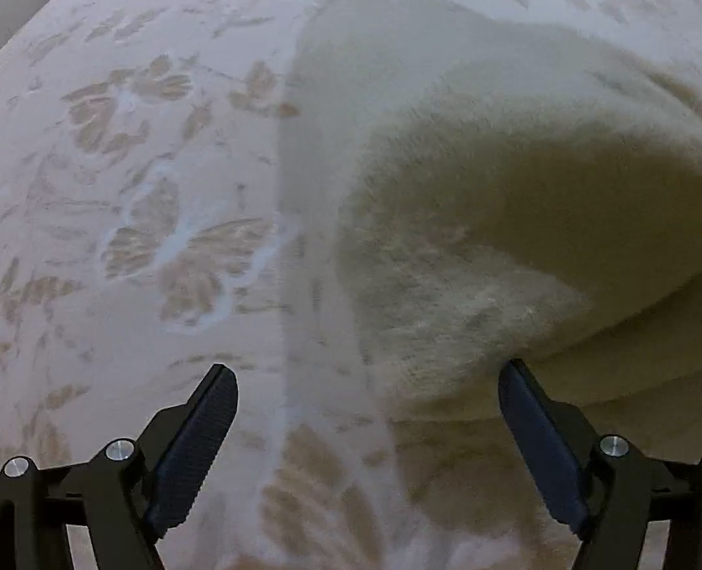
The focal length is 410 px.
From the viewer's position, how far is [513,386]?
102 mm

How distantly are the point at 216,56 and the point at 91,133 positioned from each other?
124 mm

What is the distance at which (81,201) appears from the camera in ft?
0.704

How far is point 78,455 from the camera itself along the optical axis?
14.0cm

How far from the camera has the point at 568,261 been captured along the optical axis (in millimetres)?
104

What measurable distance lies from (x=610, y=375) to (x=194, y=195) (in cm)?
22.0

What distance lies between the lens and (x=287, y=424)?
149 mm

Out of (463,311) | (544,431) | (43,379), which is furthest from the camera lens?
(43,379)

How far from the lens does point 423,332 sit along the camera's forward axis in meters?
0.119

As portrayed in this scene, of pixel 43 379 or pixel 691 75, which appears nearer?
pixel 43 379

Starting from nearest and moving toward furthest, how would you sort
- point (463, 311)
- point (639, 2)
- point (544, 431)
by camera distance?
point (544, 431)
point (463, 311)
point (639, 2)

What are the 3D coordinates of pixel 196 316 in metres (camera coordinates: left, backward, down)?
(0.069, -0.174, 0.015)

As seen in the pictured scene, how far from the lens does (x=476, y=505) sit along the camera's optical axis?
13.1 centimetres

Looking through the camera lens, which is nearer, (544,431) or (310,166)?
(544,431)

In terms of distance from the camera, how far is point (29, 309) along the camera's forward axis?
6.94 inches

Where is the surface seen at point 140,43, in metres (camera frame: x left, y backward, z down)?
(0.223, -0.326, -0.245)

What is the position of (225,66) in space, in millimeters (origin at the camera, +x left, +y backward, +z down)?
(103, -283, -175)

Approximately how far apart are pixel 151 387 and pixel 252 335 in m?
0.051

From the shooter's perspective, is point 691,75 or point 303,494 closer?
point 303,494

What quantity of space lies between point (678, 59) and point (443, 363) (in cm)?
50.0

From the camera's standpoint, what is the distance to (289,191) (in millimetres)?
207

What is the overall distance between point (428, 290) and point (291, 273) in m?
0.082

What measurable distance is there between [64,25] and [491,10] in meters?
0.596
